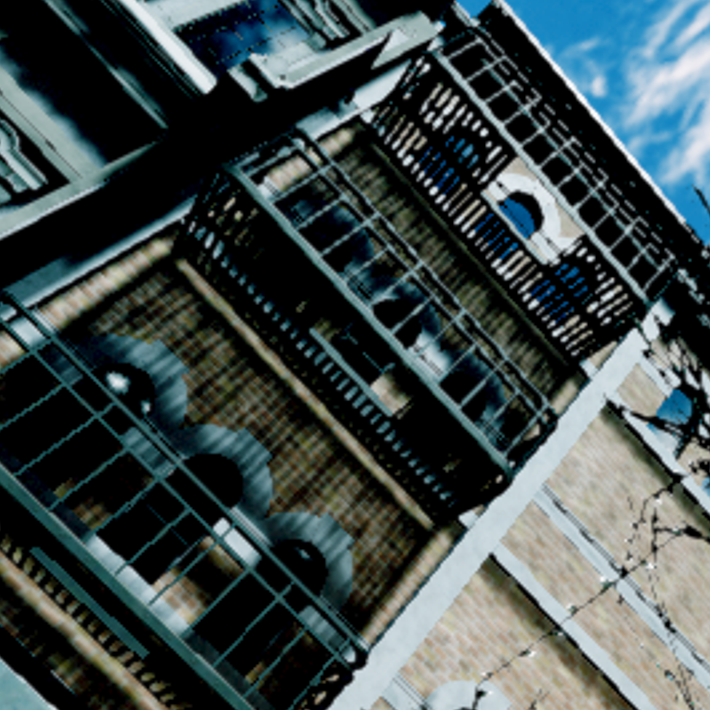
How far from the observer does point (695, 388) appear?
32.6 ft

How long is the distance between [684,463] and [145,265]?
20.0ft

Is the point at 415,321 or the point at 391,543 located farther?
the point at 415,321

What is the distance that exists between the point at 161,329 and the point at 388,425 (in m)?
2.09

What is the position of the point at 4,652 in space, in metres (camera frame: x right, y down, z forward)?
(-2.21, 1.96, 5.90)

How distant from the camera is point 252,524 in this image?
23.1ft

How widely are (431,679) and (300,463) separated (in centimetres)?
216

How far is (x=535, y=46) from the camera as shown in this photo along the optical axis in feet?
34.6

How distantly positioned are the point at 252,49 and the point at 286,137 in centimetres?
239

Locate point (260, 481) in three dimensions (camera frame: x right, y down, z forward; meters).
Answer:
(-0.73, 1.07, 7.25)

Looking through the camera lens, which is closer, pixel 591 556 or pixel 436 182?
pixel 591 556

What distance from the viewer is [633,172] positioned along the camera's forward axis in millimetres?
10535

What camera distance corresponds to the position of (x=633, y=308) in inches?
324

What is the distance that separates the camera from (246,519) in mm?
7038

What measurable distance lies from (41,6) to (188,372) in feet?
10.4

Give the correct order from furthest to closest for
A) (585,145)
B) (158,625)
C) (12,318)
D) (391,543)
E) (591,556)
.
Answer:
1. (585,145)
2. (591,556)
3. (391,543)
4. (12,318)
5. (158,625)

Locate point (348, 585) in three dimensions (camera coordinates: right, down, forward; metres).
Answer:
(-0.02, 1.95, 7.15)

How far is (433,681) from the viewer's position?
7.10 meters

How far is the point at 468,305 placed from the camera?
8.98m

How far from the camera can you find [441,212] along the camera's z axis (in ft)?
30.4

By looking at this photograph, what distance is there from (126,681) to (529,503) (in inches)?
156

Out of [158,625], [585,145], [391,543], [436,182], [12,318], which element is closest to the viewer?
[158,625]

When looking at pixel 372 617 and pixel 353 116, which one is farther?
pixel 353 116
